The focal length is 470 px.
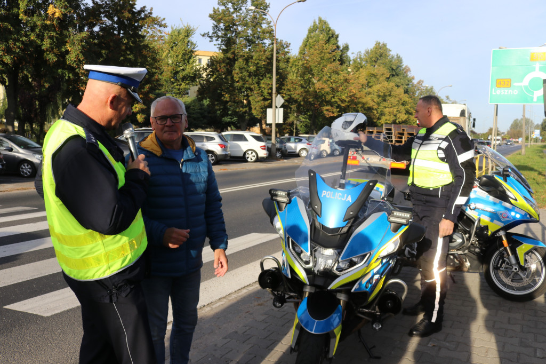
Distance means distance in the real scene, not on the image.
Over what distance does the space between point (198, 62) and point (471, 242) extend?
1759 inches

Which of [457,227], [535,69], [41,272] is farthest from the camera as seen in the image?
[535,69]

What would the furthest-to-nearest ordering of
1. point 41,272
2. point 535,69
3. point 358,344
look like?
point 535,69 > point 41,272 > point 358,344

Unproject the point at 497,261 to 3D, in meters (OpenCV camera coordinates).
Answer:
(2.25, 0.79, 4.66)

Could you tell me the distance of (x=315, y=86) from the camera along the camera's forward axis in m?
40.5

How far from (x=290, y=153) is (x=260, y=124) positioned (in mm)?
11033

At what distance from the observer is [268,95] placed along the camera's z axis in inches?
1412

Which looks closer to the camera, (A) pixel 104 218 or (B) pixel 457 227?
(A) pixel 104 218

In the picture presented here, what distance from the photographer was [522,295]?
459 cm

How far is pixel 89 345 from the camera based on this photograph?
2129mm

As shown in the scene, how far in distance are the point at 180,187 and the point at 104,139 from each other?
0.81m

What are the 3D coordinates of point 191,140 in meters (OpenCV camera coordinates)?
(-0.55, -0.28, 3.11)

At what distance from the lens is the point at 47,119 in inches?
1112

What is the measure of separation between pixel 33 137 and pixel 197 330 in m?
32.0

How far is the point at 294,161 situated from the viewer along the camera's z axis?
2828 cm

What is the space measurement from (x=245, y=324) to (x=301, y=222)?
1384 millimetres

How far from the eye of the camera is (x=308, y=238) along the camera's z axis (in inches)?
120

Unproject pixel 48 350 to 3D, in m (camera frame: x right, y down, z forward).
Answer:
(-1.72, 1.29, 3.56)

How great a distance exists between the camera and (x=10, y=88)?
19844 mm

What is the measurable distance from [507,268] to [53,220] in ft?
14.0

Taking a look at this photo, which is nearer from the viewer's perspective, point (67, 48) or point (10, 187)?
point (10, 187)

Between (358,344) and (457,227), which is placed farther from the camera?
(457,227)

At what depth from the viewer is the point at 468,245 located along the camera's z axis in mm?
4559
